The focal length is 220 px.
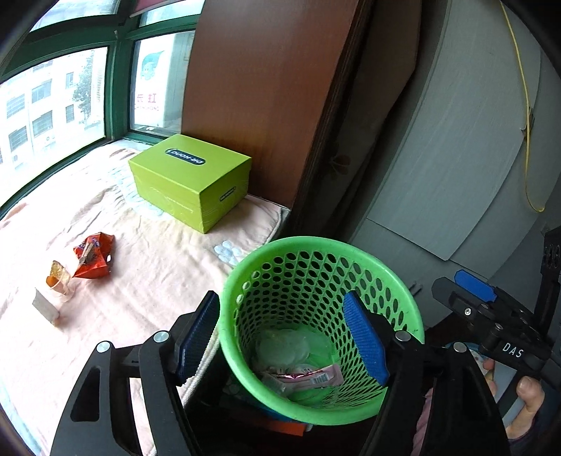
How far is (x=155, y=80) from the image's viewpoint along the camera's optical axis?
659 mm

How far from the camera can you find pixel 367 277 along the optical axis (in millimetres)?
333

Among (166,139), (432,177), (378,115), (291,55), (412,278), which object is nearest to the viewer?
(291,55)

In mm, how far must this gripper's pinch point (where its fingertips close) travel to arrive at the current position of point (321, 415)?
134

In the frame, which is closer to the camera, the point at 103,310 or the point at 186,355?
the point at 186,355

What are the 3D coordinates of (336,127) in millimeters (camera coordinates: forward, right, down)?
(592, 175, -344)

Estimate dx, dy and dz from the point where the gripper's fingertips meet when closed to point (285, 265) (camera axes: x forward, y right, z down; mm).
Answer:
(216, 10, 9)

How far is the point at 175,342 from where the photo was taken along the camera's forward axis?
0.220ft

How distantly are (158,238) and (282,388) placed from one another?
0.32 metres

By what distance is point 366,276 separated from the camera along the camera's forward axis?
333mm

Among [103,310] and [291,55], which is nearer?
[103,310]

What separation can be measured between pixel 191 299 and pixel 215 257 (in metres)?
0.08

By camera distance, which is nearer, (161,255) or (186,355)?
(186,355)

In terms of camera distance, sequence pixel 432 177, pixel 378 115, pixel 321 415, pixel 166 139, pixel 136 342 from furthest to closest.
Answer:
pixel 378 115, pixel 432 177, pixel 166 139, pixel 136 342, pixel 321 415

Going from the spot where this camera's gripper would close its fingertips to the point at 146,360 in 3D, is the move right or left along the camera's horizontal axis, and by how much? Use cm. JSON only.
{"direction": "left", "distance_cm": 4.4}

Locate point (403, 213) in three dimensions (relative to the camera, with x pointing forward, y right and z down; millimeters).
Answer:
(585, 380, -77)

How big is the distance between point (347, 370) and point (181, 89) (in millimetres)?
1203

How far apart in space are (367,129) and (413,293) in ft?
2.23

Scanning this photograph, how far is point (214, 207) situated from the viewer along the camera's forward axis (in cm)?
34.0

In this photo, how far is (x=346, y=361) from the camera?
0.37 meters

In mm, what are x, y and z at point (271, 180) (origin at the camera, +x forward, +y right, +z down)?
(426, -18, -117)

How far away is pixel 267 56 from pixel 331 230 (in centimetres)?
69.0

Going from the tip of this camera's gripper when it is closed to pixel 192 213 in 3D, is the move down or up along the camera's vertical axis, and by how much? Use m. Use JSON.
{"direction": "up", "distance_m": 0.075}

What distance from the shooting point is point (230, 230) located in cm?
36.6

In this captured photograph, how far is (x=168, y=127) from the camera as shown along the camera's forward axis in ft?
2.75

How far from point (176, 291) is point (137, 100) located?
1.05 metres

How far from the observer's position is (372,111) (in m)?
0.52
